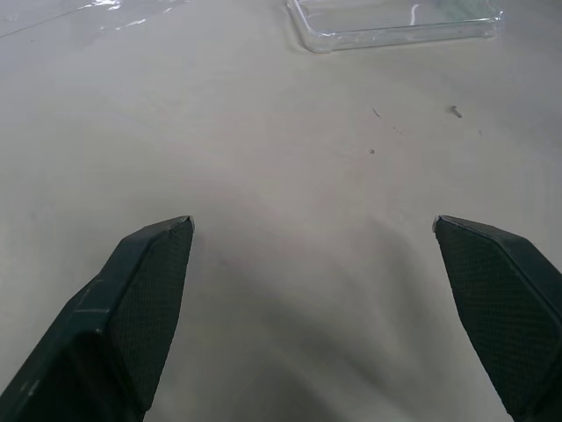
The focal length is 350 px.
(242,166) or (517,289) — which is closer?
(517,289)

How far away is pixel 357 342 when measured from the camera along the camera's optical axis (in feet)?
0.333

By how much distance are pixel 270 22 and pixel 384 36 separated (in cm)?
6.5

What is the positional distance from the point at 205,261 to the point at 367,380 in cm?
6.0

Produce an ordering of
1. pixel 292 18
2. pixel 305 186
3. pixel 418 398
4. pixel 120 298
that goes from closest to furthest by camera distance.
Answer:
pixel 120 298
pixel 418 398
pixel 305 186
pixel 292 18

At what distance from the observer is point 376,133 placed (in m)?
0.153

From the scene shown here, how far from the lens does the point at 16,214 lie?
0.119m

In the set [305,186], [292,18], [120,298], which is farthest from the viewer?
[292,18]

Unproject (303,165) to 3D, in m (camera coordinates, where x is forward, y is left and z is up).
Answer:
(0.140, -0.009, 0.018)

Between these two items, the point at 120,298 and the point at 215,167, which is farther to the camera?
the point at 215,167

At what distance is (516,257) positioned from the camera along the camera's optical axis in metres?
0.068

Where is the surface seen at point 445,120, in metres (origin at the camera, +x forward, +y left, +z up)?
(0.159, -0.075, 0.041)

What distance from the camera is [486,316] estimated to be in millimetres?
75

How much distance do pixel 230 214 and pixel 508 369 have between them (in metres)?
0.090

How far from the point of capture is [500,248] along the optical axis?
71 millimetres

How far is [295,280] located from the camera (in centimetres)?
11.1

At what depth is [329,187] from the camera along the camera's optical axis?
13.4cm

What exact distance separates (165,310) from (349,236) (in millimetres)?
68

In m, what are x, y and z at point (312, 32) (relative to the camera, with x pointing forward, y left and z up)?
(0.194, -0.017, 0.100)

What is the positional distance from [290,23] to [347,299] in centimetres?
16.4

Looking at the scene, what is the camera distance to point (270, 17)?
7.96 inches

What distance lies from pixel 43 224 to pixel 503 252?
13.4 centimetres

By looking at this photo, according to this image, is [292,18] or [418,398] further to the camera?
[292,18]
